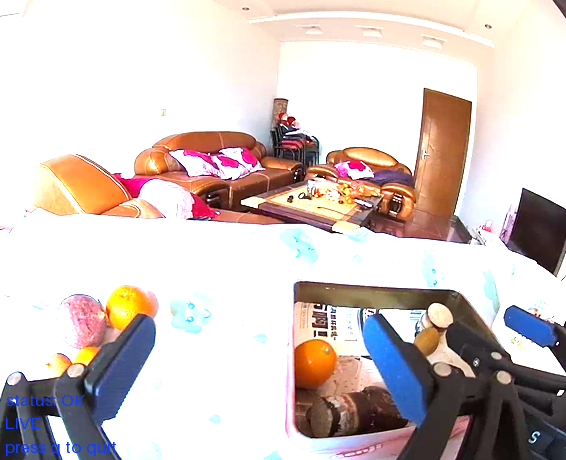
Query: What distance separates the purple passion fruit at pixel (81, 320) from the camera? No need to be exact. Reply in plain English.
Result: 15cm.
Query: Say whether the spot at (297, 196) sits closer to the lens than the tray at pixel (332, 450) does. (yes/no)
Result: no
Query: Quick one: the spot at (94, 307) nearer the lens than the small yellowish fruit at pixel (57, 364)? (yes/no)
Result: no
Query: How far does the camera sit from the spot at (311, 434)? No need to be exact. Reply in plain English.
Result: 13cm, roughly.
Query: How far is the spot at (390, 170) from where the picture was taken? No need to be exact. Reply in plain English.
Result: It's 345cm away.
